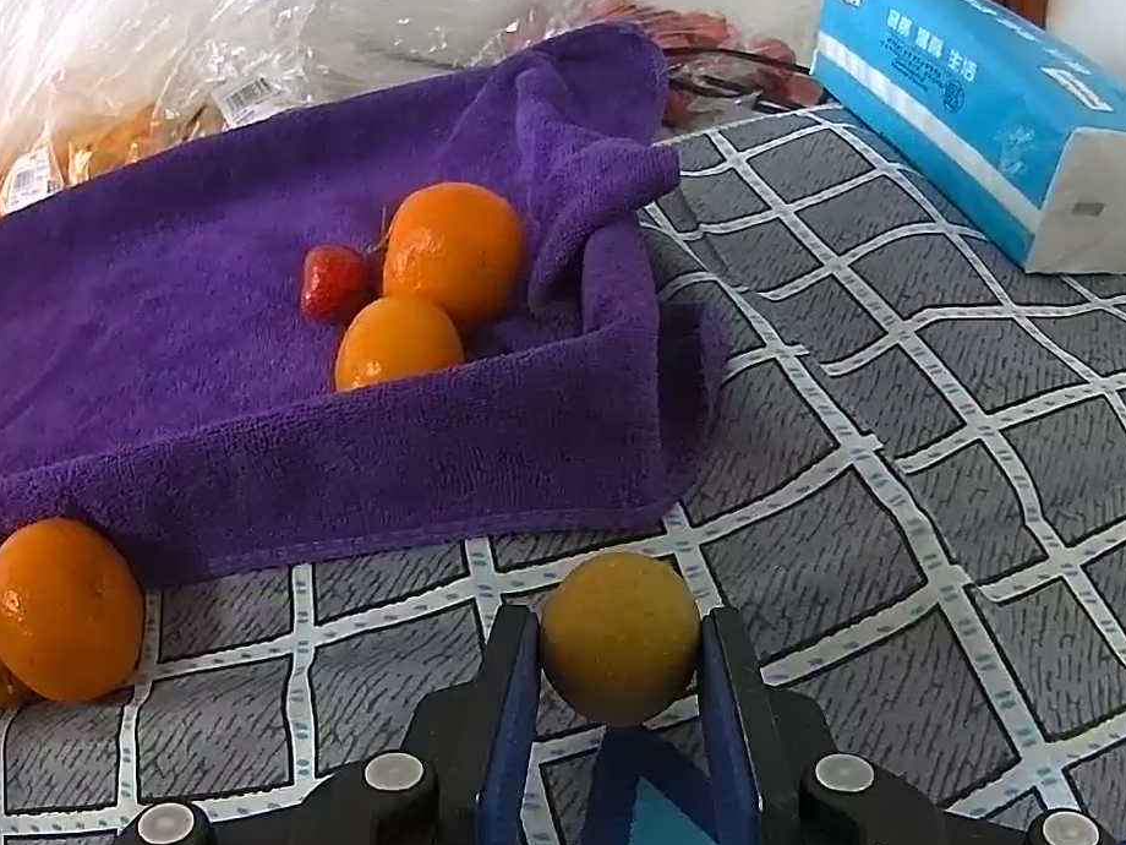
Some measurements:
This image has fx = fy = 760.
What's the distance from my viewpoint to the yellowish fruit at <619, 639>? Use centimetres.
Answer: About 11 cm.
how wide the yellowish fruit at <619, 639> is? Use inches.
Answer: About 1 in.
